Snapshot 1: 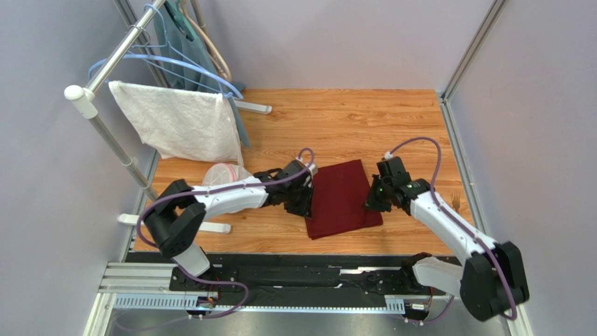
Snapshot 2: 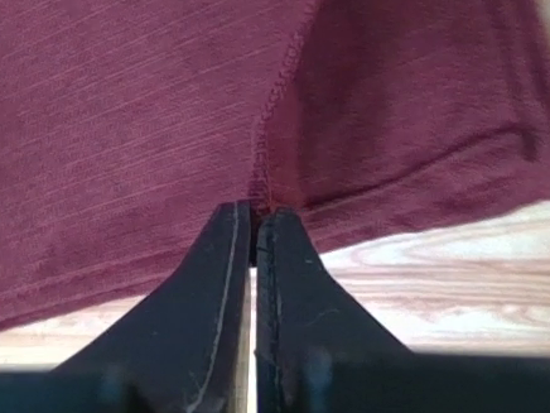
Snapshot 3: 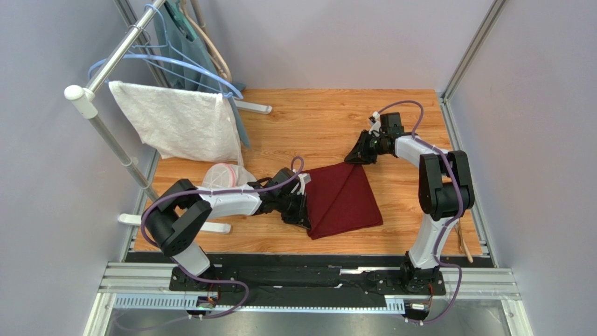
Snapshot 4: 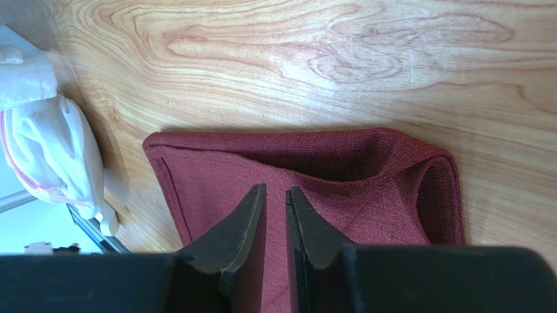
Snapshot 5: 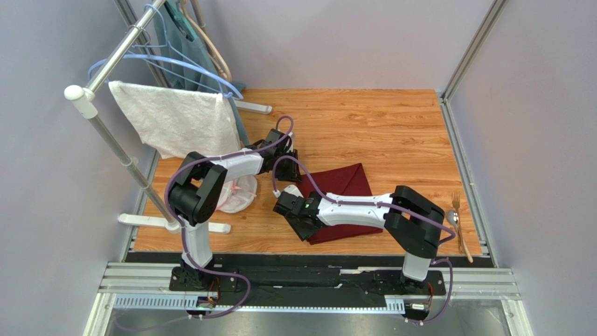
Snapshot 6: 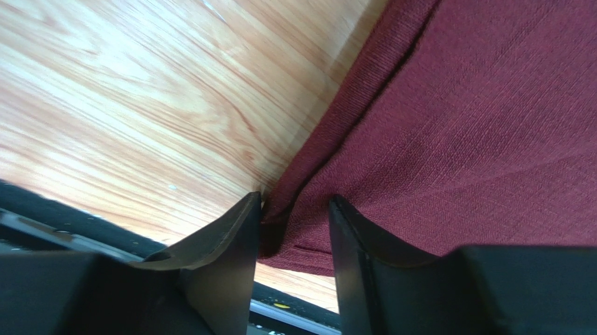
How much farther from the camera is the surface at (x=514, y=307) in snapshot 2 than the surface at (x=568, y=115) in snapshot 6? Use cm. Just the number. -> 8.3
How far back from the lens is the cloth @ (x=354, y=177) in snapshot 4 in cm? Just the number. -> 16.9
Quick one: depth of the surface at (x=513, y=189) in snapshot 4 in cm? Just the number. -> 12.4
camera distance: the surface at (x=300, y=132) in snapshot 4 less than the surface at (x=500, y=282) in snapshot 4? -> No.
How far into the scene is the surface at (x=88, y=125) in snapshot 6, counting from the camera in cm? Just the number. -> 12.6
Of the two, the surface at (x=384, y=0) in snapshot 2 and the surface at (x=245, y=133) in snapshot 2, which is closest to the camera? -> surface at (x=384, y=0) in snapshot 2
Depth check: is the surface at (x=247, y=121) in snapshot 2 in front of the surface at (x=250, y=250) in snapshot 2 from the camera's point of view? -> No.
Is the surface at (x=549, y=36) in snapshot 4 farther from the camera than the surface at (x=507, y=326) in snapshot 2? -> No.
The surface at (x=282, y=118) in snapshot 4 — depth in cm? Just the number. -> 19.1
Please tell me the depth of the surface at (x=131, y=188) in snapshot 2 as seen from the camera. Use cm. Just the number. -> 23.3
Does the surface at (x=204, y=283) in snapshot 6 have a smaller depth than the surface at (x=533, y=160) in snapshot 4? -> Yes.
